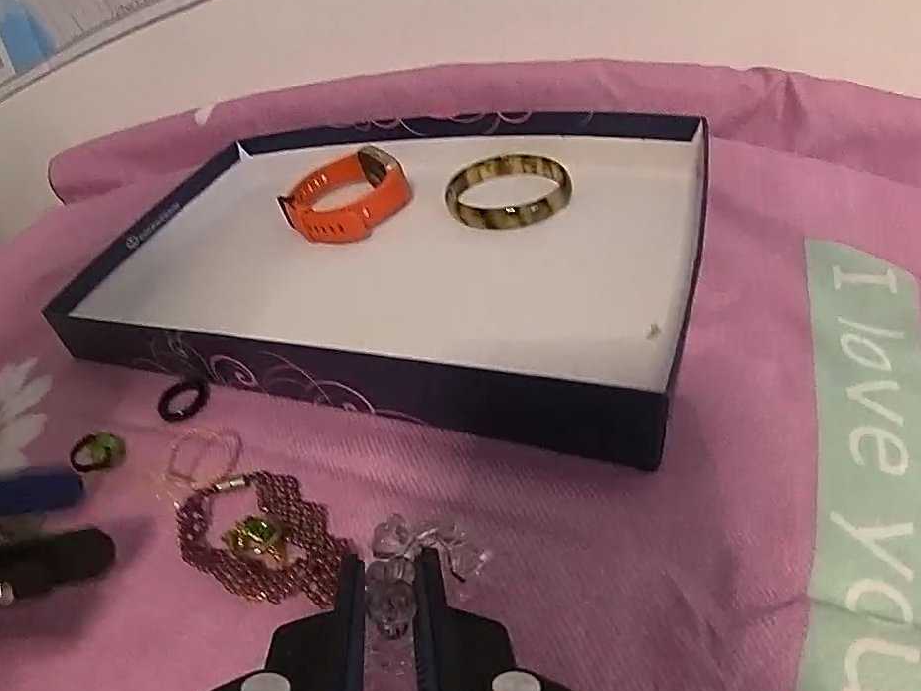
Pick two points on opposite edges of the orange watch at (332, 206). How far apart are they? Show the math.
Actual size ~ 6.2 cm
Endpoints: (292, 227), (404, 171)
Apparent size = sqrt((404 - 292)**2 + (227 - 171)**2) = 125 px
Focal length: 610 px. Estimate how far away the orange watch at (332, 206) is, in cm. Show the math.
Depth = focal length * actual size / apparent size = 610 * 6.2 / 125 = 30.3 cm
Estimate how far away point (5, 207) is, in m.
0.757
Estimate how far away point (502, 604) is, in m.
0.148
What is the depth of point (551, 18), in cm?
29.7
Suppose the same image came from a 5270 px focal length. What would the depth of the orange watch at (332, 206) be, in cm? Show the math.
Depth = focal length * actual size / apparent size = 5270 * 6.2 / 125 = 261.4 cm
